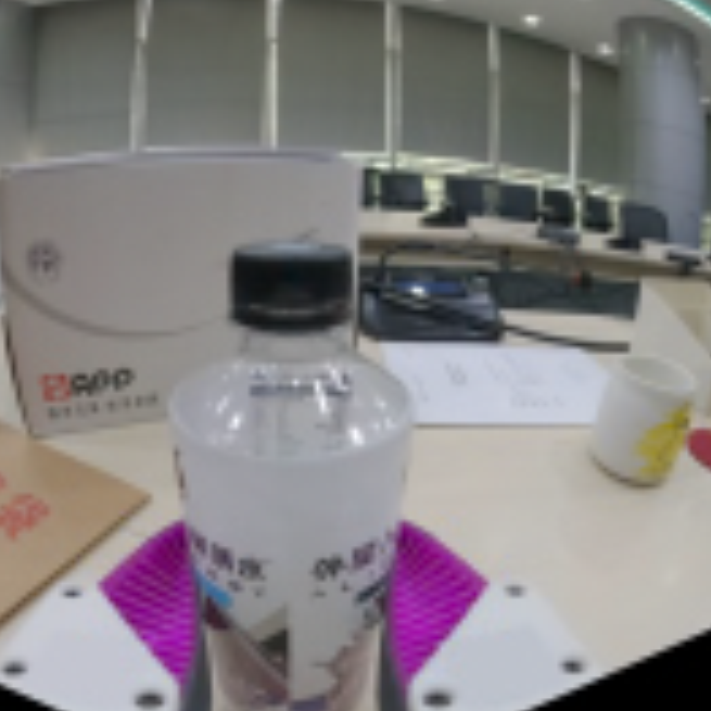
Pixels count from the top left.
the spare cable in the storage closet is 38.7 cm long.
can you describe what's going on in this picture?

it looks like a meeting room, with a pale table up front and a row of dark chairs and window blinds in the back. some packaging, papers and a drink are set out on the table, and bits of the gripper with purple pads show at the bottom.

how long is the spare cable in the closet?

38.7 cm

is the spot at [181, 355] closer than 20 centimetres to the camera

No

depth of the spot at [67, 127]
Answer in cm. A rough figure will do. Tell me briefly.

About 387 centimetres from the camera.

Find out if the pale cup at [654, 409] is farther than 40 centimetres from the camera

No

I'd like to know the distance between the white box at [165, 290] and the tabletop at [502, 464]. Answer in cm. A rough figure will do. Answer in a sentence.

I get 31 centimetres.

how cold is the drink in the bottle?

can't tell from a photo

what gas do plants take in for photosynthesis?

carbon dioxide

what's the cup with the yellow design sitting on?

it's sitting on the light-colored table.

